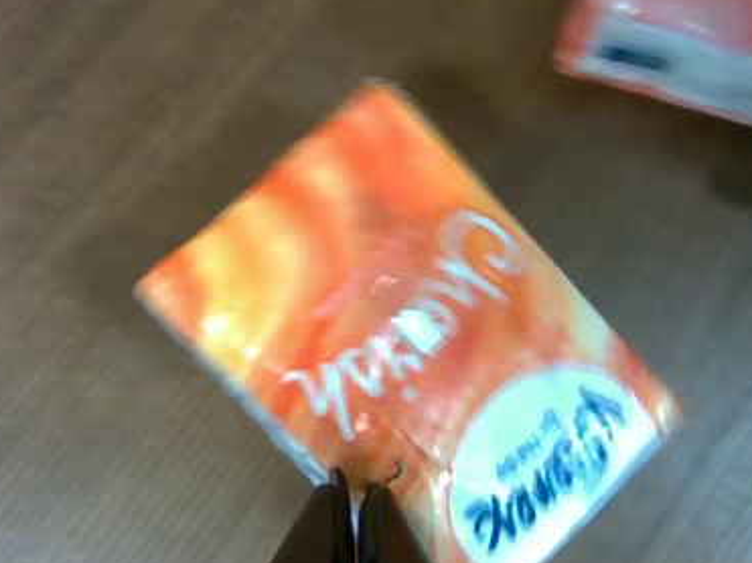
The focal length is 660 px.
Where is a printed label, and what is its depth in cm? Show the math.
Location: (558, 438)
Edge pixels: (459, 538), (616, 381)
Span in pixels = √((616 - 459)² + (538 - 381)²) = 222 px
Actual span ≈ 3.3 cm
Depth = focal length · actual span / span in pixels = 660 · 3.3 / 222 = 9.8 cm
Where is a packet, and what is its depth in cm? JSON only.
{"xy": [748, 13], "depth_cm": 10.8}
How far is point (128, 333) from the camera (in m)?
0.12
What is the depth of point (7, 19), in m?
0.13
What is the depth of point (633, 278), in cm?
13.1
